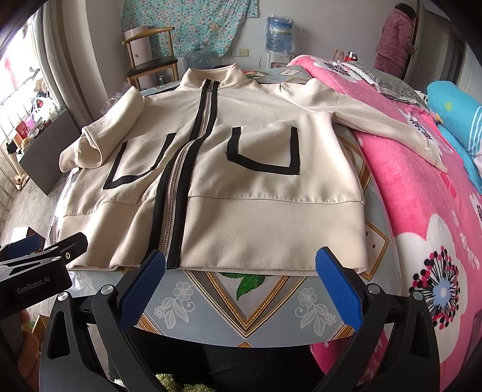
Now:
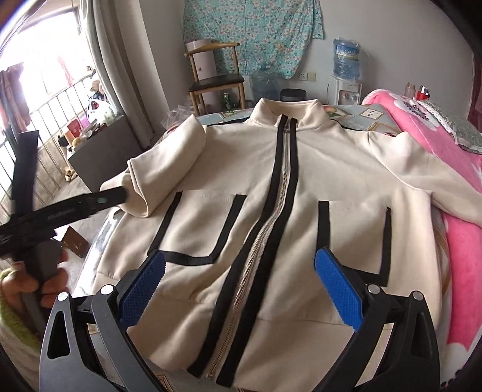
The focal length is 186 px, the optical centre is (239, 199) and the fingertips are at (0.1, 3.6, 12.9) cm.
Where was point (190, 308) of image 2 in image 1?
[139, 207]
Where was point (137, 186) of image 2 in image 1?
[92, 141]
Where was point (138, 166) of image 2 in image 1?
[91, 130]
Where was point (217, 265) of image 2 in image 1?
[156, 170]
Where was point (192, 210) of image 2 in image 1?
[136, 148]
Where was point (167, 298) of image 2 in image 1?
[121, 204]
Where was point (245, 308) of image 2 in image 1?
[178, 191]
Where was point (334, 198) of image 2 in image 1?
[245, 124]
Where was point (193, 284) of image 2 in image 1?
[139, 187]
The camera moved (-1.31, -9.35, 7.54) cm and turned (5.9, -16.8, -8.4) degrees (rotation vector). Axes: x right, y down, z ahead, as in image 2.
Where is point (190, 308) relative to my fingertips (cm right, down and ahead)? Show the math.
Match in image 1: (139, 207)
Lens distortion: too large to triangulate
Depth ≈ 16.4 cm
Right of the camera ≈ -5.1 cm
Down from the camera ≈ 11.4 cm
Offset = (right, down, depth) - fingertips = (-5.1, 11.4, 16.4) - (0.1, 3.6, 12.9) = (-5.2, 7.8, 3.5) cm
Would the fingertips close on that exact spot? no
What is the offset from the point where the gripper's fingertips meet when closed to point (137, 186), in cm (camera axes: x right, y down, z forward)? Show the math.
Match in image 1: (92, 141)
Lens distortion: too large to triangulate
Depth ≈ 25.4 cm
Right of the camera ≈ -15.6 cm
Down from the camera ≈ -2.0 cm
Offset = (right, down, depth) - fingertips = (-15.6, -2.0, 25.4) - (0.1, 3.6, 12.9) = (-15.7, -5.6, 12.5) cm
Would the fingertips close on that exact spot? no
